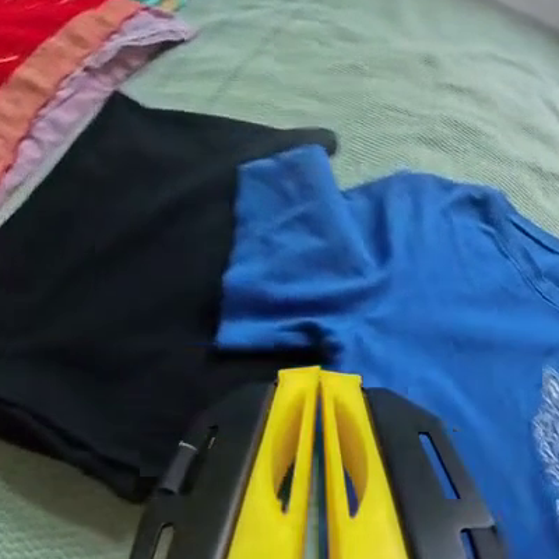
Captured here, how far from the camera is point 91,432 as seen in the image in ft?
0.730

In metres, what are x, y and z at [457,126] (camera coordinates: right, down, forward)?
(0.238, -0.227, 0.513)

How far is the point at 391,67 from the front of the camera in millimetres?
609

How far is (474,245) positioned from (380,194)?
105 mm

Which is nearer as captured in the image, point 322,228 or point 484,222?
point 322,228

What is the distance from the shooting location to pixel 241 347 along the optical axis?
0.264 m

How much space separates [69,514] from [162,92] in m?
0.500

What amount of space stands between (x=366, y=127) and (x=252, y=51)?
25.5 cm

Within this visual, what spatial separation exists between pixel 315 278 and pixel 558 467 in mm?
265

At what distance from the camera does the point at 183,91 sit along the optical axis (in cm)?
51.3

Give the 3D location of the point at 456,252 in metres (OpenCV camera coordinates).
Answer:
(0.165, -0.032, 0.356)

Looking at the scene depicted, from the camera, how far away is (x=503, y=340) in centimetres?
31.2

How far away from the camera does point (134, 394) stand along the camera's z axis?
24.5 cm

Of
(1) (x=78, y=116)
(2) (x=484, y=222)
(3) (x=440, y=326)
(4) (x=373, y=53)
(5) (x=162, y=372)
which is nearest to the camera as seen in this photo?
(5) (x=162, y=372)

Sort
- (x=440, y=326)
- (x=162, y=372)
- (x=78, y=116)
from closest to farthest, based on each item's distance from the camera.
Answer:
(x=162, y=372), (x=440, y=326), (x=78, y=116)

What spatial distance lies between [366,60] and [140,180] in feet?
1.488

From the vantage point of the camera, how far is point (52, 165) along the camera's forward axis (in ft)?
1.391

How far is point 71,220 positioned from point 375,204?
0.272m

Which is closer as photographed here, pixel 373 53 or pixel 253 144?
pixel 253 144

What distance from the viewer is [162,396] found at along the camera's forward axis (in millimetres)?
245

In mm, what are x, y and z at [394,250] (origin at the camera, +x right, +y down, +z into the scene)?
(97, -27, 333)

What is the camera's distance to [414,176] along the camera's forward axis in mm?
397
